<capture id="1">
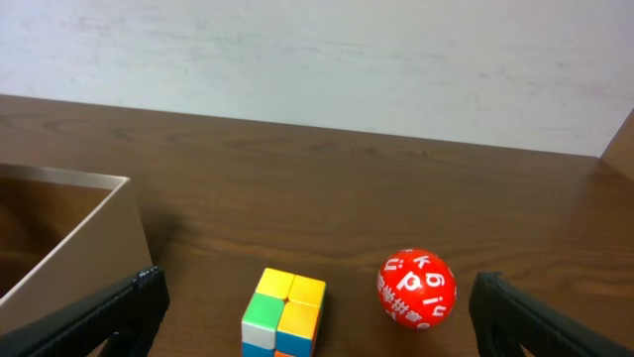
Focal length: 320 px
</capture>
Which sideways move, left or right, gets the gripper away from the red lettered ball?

left

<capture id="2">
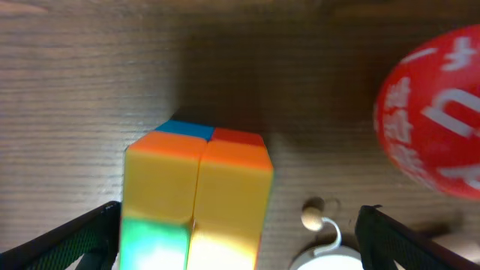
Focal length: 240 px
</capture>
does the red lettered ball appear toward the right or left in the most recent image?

right

